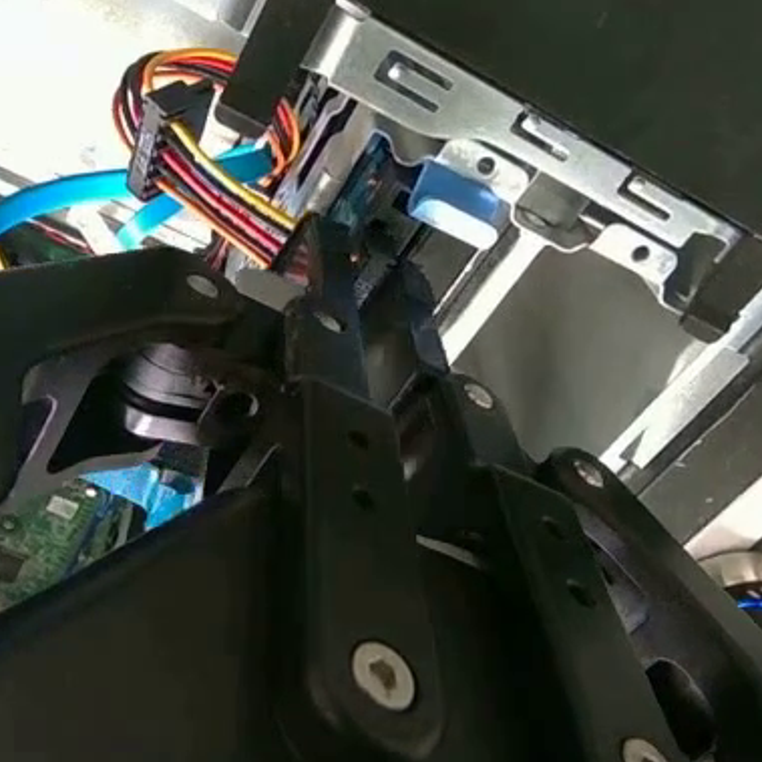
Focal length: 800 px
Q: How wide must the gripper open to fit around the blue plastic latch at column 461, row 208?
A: The breadth of the blue plastic latch at column 461, row 208 is about 10 millimetres.
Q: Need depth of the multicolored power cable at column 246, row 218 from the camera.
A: The camera is separated from the multicolored power cable at column 246, row 218 by 151 millimetres.
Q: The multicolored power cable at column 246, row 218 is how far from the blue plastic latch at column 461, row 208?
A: In the real scene, the blue plastic latch at column 461, row 208 and the multicolored power cable at column 246, row 218 are separated by 40 millimetres, point to point.
